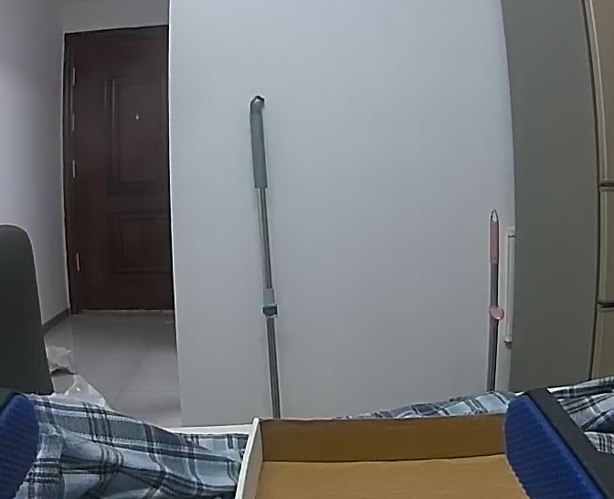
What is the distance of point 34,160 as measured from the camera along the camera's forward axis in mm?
3403

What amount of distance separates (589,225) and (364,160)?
627mm

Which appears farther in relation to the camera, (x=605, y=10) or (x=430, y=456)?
(x=605, y=10)

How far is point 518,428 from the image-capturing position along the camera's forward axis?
104 mm

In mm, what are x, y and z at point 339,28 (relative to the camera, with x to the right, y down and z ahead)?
(94, -601, 1453)

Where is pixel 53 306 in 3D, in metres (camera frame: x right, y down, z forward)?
(-1.813, 0.423, 3.734)

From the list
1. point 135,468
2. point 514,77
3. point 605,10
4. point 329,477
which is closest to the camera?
point 135,468

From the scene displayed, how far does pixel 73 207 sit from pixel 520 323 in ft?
11.424

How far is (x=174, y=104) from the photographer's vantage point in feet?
4.717

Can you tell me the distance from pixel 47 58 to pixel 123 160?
963 mm

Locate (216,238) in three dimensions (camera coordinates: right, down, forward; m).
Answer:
(-0.241, -0.027, 1.478)

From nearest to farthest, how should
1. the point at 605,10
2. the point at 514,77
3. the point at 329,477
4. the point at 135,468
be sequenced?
1. the point at 135,468
2. the point at 329,477
3. the point at 605,10
4. the point at 514,77

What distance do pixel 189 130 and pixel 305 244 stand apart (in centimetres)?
43.5

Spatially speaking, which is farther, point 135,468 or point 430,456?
point 430,456

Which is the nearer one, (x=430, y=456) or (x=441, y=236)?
(x=430, y=456)

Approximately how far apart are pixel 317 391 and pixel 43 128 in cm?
301.6

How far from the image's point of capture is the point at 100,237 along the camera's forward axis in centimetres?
403.1

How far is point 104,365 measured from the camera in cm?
297.9

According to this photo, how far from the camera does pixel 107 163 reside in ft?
13.035

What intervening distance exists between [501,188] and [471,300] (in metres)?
0.327

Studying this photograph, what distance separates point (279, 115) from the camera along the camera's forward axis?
146.4cm

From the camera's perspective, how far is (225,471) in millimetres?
409

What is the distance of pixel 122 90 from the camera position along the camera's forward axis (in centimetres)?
392.1
